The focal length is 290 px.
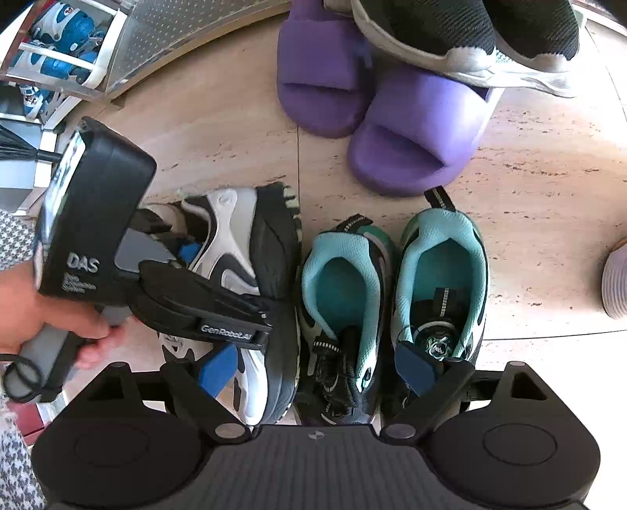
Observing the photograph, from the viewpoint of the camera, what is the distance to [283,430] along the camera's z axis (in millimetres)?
56

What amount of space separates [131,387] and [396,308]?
180 mm

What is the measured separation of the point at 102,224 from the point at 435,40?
191mm

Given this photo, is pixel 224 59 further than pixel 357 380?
Yes

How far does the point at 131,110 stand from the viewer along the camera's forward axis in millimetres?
401

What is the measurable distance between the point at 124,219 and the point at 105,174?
0.80 inches

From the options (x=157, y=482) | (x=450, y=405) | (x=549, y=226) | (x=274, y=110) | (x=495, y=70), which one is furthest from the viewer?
(x=274, y=110)

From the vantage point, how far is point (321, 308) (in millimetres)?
231

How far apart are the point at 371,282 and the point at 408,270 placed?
0.094 feet

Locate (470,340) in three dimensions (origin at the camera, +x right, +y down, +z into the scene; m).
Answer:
(0.109, 0.048, 0.183)

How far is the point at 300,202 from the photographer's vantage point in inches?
12.22

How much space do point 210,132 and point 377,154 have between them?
237mm

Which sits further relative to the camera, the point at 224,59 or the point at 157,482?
the point at 224,59

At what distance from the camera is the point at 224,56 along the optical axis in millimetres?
328

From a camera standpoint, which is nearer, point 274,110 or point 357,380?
point 357,380

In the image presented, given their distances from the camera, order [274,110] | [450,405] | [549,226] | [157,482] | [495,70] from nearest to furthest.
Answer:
1. [157,482]
2. [450,405]
3. [495,70]
4. [549,226]
5. [274,110]

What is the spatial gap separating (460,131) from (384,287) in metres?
0.151

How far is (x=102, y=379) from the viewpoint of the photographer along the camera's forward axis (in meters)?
0.066

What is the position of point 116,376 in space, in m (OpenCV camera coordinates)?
(-0.061, 0.032, 0.069)

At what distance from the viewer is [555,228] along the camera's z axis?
22.3 centimetres

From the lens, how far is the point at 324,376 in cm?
22.9

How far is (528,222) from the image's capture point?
234 millimetres

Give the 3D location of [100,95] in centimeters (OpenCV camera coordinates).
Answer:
(-40.9, -33.6, 35.5)
